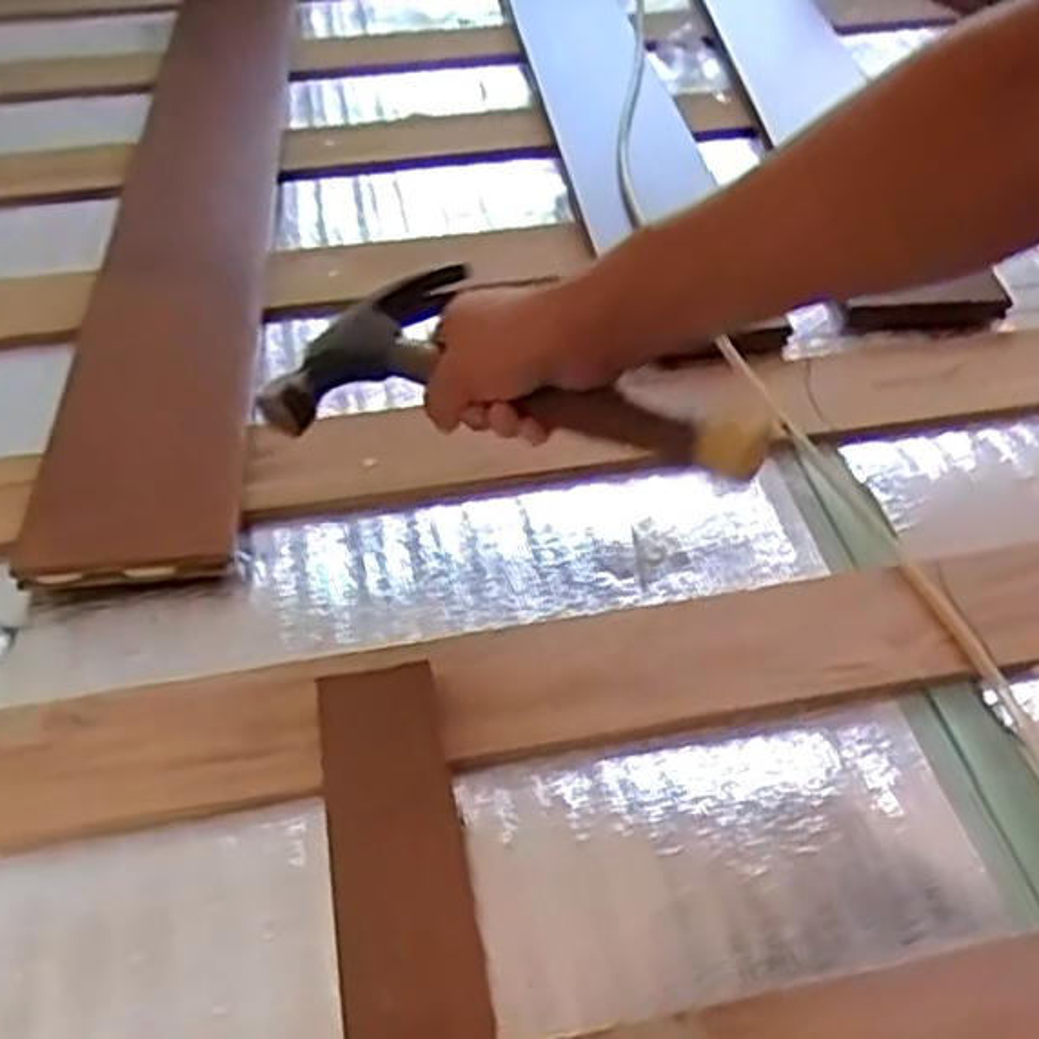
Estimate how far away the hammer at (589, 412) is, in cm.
61.5
